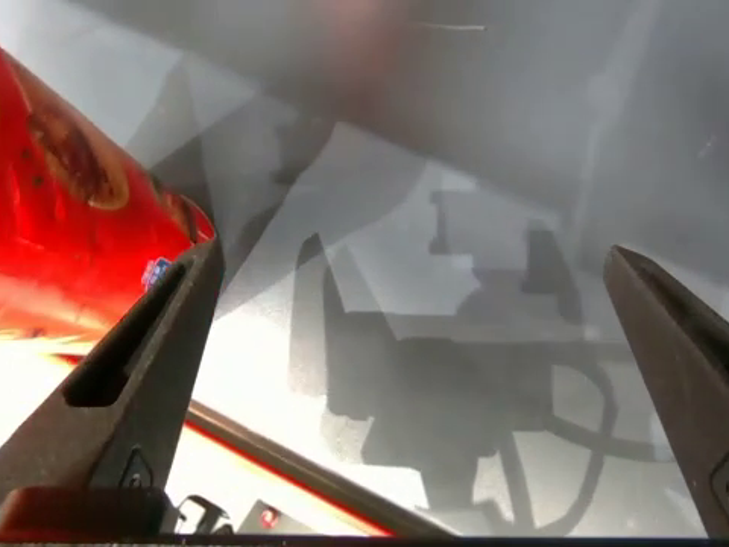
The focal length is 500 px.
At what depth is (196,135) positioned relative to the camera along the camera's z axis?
219 mm

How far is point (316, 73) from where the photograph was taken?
0.712ft

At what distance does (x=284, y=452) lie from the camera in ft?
0.596

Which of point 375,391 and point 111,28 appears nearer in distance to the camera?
point 375,391

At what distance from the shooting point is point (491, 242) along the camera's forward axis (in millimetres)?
192

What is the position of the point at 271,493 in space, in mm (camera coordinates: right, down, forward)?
(-33, 79, 180)

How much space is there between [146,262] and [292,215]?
0.236ft

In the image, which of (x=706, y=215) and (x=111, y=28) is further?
(x=111, y=28)

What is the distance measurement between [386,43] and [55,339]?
0.171 meters

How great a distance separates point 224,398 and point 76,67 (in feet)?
0.575

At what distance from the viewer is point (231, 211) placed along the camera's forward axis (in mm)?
207

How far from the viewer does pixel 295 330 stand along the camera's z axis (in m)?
0.192

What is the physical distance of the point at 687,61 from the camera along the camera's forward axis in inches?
7.98

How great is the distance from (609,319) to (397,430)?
8.9 centimetres

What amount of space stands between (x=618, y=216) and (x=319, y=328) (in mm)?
125

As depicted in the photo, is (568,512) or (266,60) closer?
(568,512)

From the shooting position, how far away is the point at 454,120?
206 millimetres

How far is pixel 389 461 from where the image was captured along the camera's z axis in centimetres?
17.7

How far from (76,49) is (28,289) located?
7.32 inches

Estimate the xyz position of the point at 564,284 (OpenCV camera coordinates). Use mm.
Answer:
(76, 4, 186)

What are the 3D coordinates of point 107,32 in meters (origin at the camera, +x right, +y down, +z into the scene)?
(-0.124, -0.117, 0.243)
